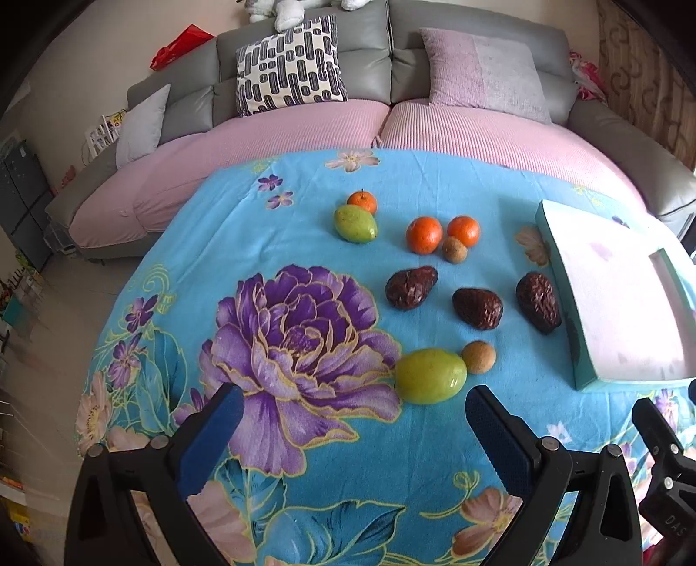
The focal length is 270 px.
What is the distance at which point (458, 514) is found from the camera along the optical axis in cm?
12.9

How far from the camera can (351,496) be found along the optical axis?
146 mm

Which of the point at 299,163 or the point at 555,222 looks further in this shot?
the point at 299,163

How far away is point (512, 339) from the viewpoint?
20.0cm

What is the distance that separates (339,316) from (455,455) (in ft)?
0.477

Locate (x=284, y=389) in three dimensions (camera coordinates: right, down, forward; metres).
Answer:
(-0.054, 0.065, 0.198)

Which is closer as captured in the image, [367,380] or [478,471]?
[478,471]

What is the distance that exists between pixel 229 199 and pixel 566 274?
45.4cm

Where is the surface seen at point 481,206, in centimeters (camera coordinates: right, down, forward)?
(16.9, -13.2, 30.4)

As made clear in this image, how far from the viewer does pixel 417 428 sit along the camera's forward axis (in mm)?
172

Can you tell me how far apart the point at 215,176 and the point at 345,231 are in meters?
0.346

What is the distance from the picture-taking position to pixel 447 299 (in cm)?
23.1

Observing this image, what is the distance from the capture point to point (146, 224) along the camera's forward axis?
2.146ft

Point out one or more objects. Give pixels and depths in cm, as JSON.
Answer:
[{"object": "green fruit", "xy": [430, 376], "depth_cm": 16.5}, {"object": "small brown fruit", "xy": [478, 357], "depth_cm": 18.0}, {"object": "oranges", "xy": [423, 235], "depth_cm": 25.0}]

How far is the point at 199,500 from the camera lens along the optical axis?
14.3cm

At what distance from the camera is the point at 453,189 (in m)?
0.326

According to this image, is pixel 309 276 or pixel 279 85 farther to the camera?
pixel 279 85

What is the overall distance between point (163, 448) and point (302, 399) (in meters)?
0.138
